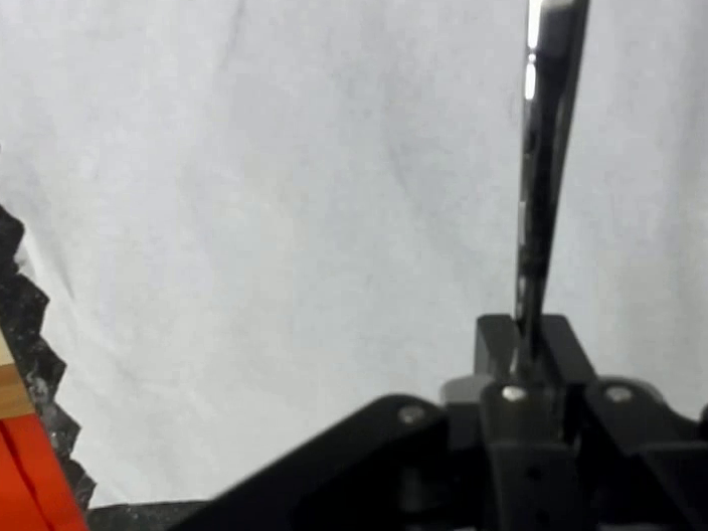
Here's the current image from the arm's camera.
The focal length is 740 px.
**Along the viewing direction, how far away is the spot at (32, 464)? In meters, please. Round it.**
0.47 m.

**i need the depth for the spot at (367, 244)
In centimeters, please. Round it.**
25 cm.

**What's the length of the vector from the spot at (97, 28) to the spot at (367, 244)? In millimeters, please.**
106 mm.

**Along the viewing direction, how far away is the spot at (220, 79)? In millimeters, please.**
234 mm.

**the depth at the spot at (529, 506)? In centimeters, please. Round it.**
9 cm.

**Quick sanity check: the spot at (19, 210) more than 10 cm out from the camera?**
Yep.

